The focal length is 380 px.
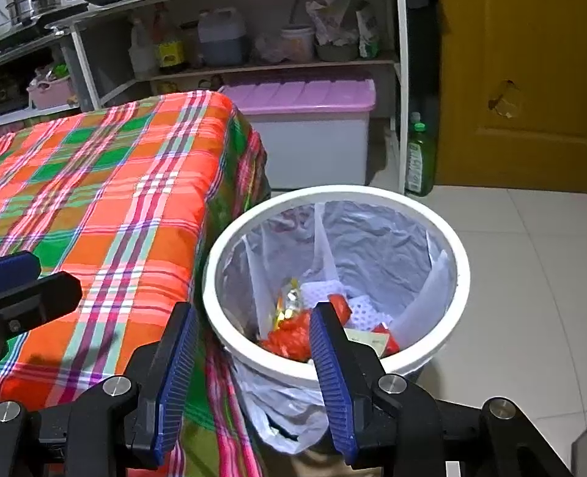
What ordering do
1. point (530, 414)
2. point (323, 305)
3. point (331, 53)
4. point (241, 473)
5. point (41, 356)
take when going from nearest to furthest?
1. point (323, 305)
2. point (41, 356)
3. point (241, 473)
4. point (530, 414)
5. point (331, 53)

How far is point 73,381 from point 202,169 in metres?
0.27

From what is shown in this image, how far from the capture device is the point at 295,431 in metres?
0.30

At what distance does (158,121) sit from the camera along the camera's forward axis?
0.53m

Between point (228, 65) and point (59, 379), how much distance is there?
1271 mm

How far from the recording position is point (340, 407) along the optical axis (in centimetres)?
8.1

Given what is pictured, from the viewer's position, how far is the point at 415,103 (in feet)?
3.70

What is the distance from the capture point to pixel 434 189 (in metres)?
1.23

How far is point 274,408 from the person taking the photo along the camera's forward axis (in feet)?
0.93

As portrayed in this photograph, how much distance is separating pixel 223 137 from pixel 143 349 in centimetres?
44.5

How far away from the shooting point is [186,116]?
538mm

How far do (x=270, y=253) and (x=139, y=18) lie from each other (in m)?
1.24

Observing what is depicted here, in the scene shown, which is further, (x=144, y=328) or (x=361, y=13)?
(x=361, y=13)

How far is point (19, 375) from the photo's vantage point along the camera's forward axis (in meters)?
0.20

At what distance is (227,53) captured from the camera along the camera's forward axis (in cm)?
122.4

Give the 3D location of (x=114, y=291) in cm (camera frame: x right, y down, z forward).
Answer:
(-13.7, 4.2, 26.5)

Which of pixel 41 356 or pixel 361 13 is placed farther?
pixel 361 13

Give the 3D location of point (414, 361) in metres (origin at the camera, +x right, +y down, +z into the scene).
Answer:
(0.087, 0.086, 0.247)

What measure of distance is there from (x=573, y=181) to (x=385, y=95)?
80.8 centimetres

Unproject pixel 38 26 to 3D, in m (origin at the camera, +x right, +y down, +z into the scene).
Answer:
(-0.867, -0.737, 0.929)

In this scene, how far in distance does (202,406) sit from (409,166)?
105.4 centimetres

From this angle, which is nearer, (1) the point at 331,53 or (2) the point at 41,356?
(2) the point at 41,356

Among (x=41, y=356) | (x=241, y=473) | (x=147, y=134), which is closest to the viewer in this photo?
(x=41, y=356)
